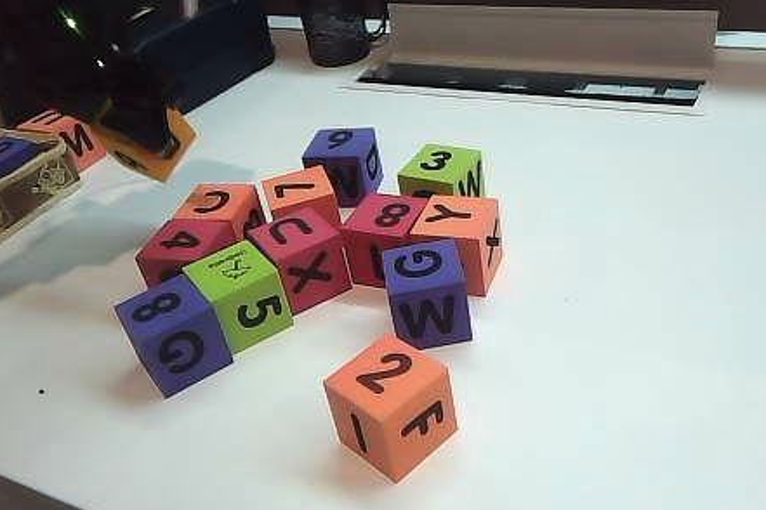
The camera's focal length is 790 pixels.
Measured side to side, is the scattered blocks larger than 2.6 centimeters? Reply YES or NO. YES
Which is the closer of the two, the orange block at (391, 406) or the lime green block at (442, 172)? the orange block
